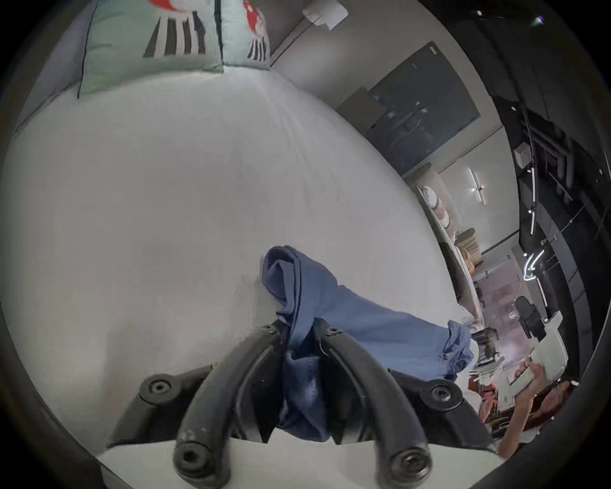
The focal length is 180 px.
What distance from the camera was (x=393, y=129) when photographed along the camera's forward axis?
2.197m

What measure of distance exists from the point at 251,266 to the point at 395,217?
497 millimetres

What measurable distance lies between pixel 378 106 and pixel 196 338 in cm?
212.7

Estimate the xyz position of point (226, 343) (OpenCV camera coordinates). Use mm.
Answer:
(-60, 74, 115)

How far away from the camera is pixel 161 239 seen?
11.7 centimetres

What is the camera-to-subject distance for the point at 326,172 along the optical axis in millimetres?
346

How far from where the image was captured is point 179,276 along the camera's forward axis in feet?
0.379

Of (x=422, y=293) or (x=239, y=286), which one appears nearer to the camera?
(x=239, y=286)

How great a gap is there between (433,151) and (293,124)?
315.9cm

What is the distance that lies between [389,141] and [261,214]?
9.922 ft

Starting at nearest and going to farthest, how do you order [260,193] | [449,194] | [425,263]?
[260,193] < [425,263] < [449,194]

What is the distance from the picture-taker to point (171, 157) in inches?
5.83

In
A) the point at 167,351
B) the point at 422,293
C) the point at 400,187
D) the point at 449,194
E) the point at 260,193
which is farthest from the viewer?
the point at 449,194

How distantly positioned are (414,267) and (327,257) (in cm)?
34.4

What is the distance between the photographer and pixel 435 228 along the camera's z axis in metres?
1.966

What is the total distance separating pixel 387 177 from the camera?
0.789 metres

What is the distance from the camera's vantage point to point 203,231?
0.145 metres

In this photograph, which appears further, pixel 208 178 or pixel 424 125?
pixel 424 125

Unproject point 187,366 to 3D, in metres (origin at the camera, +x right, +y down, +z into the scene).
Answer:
(-0.082, 0.084, 0.088)

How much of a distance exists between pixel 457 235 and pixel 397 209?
4567 mm

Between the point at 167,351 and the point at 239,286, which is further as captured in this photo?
the point at 239,286

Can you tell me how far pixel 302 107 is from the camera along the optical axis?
1.762 feet

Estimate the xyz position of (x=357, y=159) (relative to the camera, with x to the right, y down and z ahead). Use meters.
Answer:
(0.183, -0.302, 0.580)
